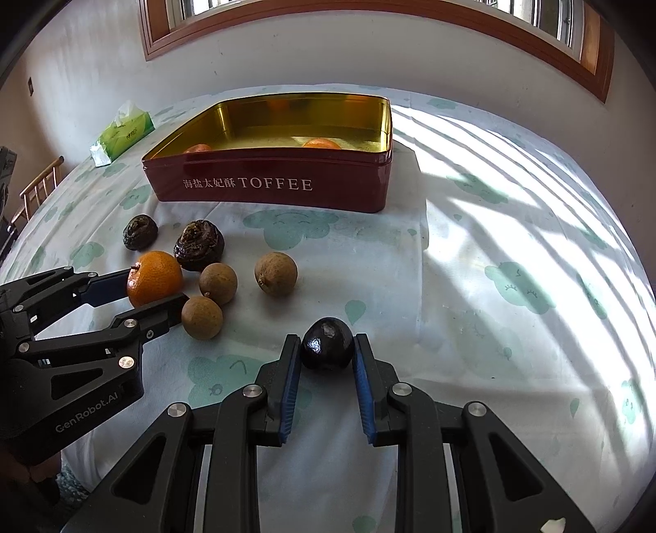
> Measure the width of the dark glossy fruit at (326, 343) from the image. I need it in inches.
0.9 in wide.
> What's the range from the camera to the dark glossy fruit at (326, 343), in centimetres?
About 10.8 cm from the camera.
